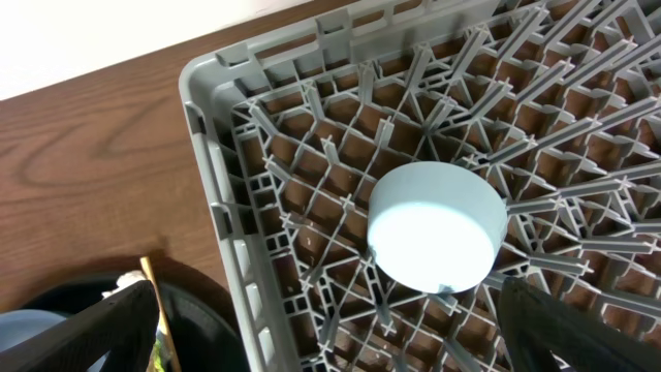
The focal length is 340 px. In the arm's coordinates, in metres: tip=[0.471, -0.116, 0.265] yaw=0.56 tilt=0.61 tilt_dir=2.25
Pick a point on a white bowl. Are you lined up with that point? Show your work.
White bowl: at (437, 223)
Spot straight below the gripper: (348, 262)
Offset right in the image ~ 0.068 m
Offset up in the image ~ 0.034 m
Image right, in the arm's axes = (cos(yaw), sin(yaw)) = (cos(0.56), sin(0.56)) = (0.847, 0.531)
Image up, in the arm's axes = (-sin(yaw), cos(yaw)) = (-0.531, 0.847)
Move = offset right * image right + offset up * image up = 0.068 * (0.847, 0.531) + 0.034 * (-0.531, 0.847) = (0.040, 0.065) m
Target = tip + move = (0.471, -0.116) + (0.040, 0.065) = (0.511, -0.051) m
Length of the move = sqrt(0.040**2 + 0.065**2) = 0.076 m
Lined up (within 0.02 m)? 0.076 >= 0.02, so no
